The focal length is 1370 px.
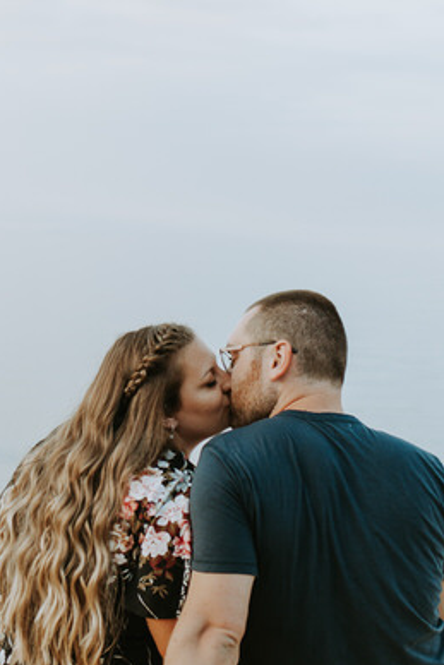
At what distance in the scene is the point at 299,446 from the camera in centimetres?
289

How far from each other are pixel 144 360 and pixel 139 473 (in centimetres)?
26

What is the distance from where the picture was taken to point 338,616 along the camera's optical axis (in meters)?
2.90

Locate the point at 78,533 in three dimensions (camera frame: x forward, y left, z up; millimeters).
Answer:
(2928, 310, -435)

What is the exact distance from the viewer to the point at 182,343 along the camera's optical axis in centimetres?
316

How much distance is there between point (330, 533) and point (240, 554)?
22 centimetres

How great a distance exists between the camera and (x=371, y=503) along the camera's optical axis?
9.51 ft

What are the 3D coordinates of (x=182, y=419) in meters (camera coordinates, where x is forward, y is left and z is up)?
(3.18, 0.09, -0.20)

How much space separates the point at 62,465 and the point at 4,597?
33cm

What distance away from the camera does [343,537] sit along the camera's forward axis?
2.88 m

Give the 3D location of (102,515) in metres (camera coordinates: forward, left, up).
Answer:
(2.92, 0.26, -0.39)

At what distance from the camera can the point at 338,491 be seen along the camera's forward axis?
9.47 feet

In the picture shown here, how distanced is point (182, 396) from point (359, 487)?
494 mm

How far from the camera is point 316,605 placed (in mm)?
2883

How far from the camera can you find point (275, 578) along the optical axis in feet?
9.41

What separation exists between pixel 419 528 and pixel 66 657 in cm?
82

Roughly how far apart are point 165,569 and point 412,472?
572 millimetres

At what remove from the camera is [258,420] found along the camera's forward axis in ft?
10.2
